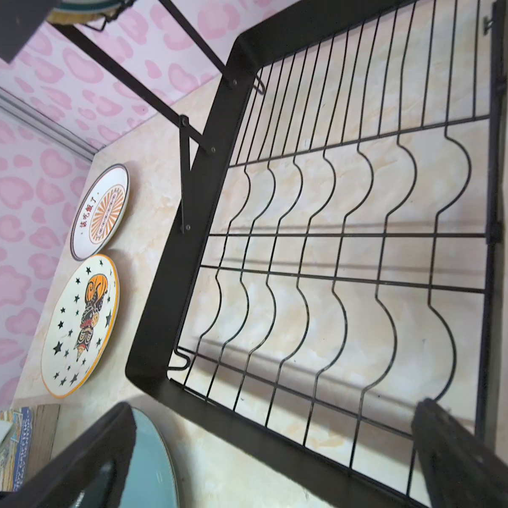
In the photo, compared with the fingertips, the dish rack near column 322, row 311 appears higher.
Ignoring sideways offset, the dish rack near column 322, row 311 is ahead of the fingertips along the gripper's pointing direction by 141 millimetres.
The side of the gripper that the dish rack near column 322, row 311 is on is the right.
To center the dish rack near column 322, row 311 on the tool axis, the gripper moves 48 millimetres right and 66 millimetres down.
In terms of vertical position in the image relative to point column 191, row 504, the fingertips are further up.
